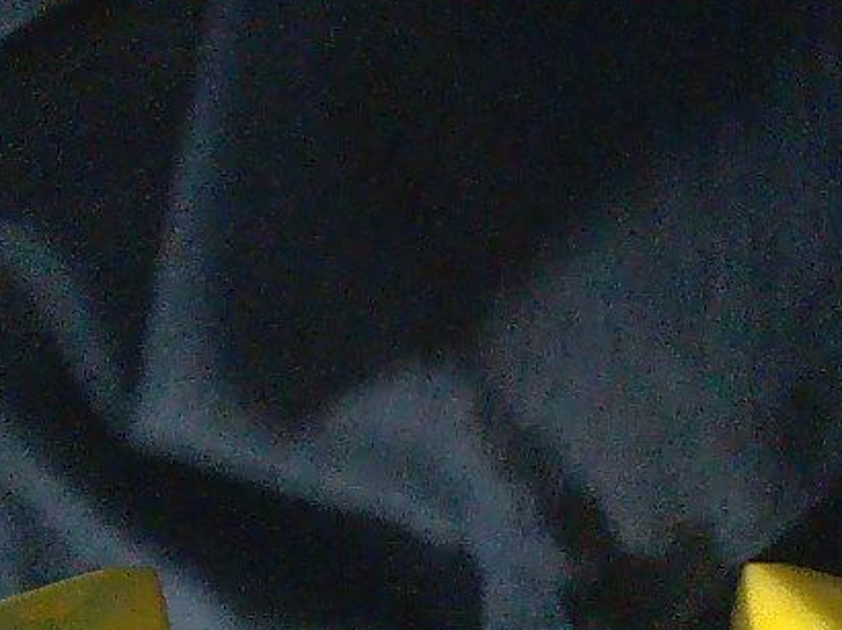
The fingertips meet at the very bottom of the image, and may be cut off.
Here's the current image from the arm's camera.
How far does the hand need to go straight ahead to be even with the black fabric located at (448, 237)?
2.5cm
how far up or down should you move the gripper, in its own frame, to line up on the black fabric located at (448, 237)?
up 3.6cm
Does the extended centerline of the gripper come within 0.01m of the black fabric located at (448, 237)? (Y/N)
N
